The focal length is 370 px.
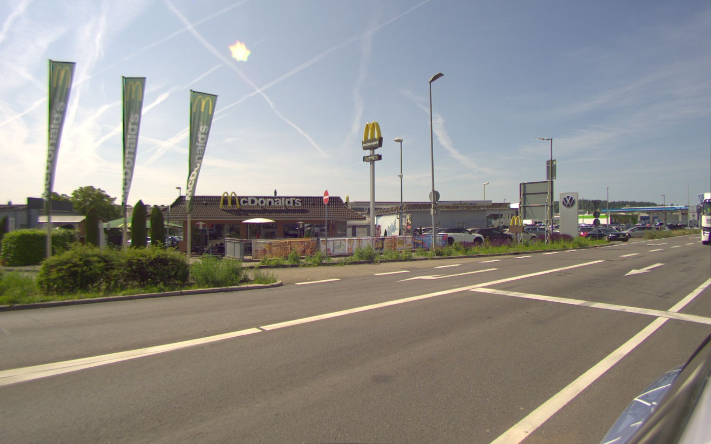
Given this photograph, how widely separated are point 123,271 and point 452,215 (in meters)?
37.4

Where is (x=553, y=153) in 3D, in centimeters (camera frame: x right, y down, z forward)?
(1618, -493, 2928)

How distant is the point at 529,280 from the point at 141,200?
1607 centimetres

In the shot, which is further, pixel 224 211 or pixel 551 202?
pixel 224 211

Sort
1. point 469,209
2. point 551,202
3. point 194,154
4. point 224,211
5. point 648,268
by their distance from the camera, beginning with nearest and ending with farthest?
point 648,268
point 194,154
point 551,202
point 224,211
point 469,209

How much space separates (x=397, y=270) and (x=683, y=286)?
24.4ft

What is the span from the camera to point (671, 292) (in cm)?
785

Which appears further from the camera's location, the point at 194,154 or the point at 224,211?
the point at 224,211

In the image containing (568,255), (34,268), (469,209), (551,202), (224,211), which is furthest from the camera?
(469,209)

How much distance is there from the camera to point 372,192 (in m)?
44.4

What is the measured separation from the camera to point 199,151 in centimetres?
2042

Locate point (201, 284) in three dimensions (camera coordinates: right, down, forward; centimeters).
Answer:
(-366, 158, 902)

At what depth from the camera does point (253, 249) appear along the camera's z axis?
18654 mm

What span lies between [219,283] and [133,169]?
12275mm

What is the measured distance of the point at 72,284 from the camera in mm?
8209

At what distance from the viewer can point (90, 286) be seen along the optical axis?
8322 millimetres

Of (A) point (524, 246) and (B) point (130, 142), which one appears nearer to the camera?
(B) point (130, 142)

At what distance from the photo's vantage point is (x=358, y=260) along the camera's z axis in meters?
15.8

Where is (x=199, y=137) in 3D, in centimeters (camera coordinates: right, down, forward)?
(-846, -432, 2055)

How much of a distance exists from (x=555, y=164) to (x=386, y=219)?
29.4 metres

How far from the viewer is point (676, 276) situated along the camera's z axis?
1022 centimetres

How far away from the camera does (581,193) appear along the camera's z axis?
94.6ft

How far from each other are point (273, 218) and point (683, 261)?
22954 millimetres
